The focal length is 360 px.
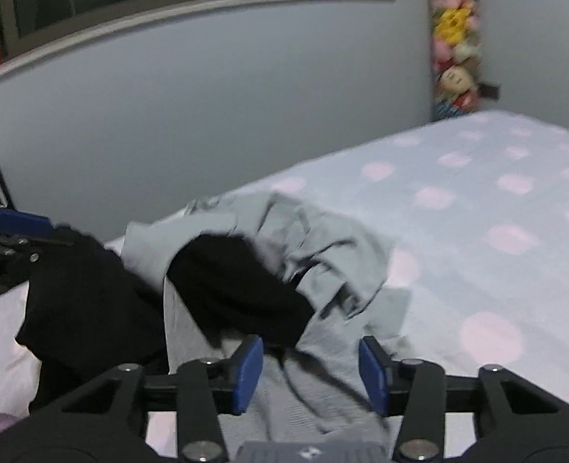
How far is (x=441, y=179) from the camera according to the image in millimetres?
597

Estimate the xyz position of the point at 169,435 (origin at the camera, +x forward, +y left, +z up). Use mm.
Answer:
(256, 98, -164)

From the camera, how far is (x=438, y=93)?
1852mm

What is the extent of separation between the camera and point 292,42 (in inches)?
53.88

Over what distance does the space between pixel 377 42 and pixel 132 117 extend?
1.181m

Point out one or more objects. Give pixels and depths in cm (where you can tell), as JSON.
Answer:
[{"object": "pink-dotted bed sheet", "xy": [540, 230], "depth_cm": 43.7}, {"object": "limp black garment", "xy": [87, 299]}]

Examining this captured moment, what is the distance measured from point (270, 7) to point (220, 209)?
1160 millimetres

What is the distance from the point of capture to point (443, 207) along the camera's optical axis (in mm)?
520

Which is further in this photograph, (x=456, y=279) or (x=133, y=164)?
(x=133, y=164)

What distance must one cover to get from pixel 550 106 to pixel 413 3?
0.907 m

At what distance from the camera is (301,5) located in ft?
4.328

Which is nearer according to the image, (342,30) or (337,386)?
(337,386)

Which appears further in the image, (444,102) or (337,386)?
(444,102)

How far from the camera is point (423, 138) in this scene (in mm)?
771

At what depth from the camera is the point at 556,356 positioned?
0.268 m

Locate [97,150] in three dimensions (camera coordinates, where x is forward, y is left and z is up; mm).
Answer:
(1144, 654, 289)

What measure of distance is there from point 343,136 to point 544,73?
3.703 feet

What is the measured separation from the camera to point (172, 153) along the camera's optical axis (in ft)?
4.271
